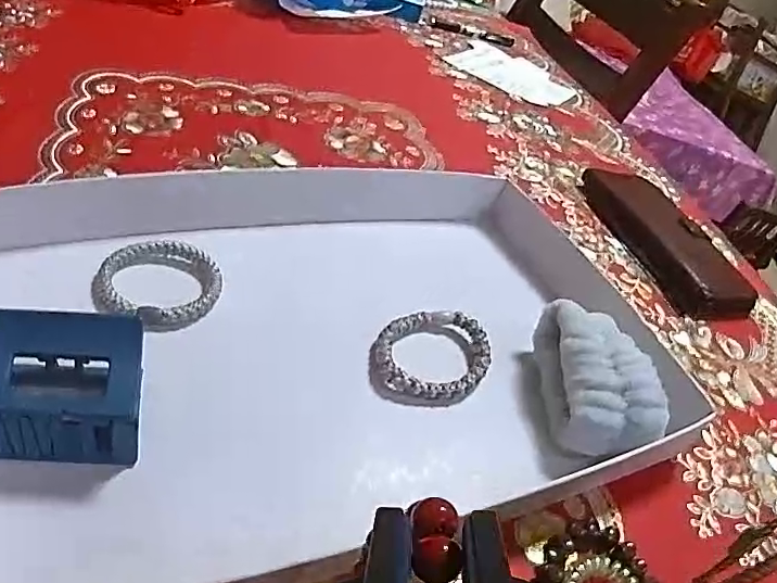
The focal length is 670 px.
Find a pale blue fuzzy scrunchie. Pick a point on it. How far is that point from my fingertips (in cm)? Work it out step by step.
Where the fingertips would meet: at (428, 549), depth: about 13.1 cm
Pale blue fuzzy scrunchie: at (598, 381), depth: about 29.9 cm
Ahead = object depth - fingertip depth = 29.9 - 13.1 = 16.8 cm
Right of the fingertips: about 7.7 cm
Down from the fingertips: about -3.2 cm
Distance = sqrt(ahead^2 + right^2 + down^2) = sqrt(16.8^2 + 7.7^2 + (-3.2)^2) = 18.8 cm
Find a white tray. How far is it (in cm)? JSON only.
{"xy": [245, 490], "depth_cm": 23.9}
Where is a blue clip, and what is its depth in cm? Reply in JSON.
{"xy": [55, 403], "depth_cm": 20.0}
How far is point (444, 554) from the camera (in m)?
0.121
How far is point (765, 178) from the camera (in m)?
2.180
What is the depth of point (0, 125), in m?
0.345
